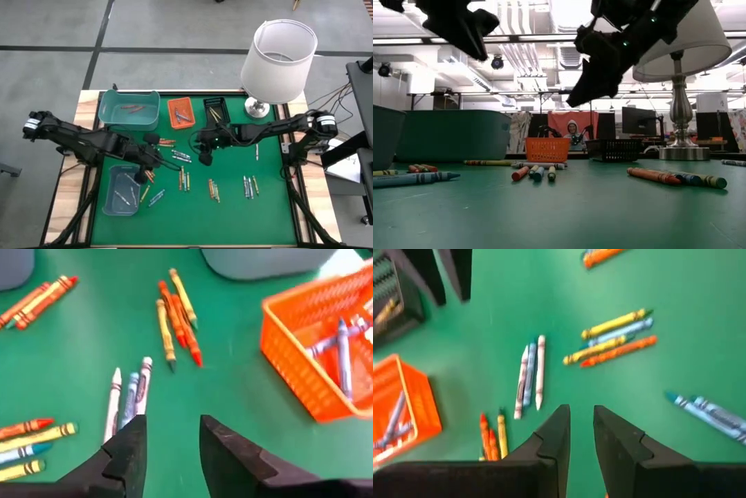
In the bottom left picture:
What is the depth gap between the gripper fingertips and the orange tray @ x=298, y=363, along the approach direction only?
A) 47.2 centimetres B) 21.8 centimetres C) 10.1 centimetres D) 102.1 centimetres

C) 10.1 centimetres

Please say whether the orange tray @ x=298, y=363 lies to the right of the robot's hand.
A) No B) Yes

B) Yes

